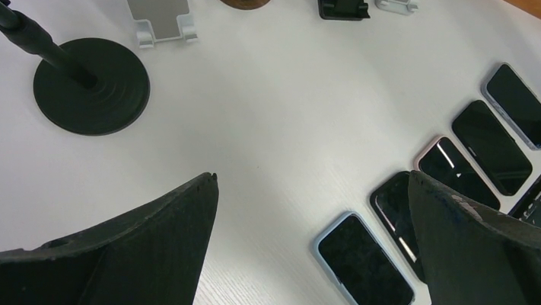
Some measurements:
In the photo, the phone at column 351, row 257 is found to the right of the gripper.
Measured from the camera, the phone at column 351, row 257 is 41.9 centimetres away.
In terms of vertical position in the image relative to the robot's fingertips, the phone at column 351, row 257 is further down.
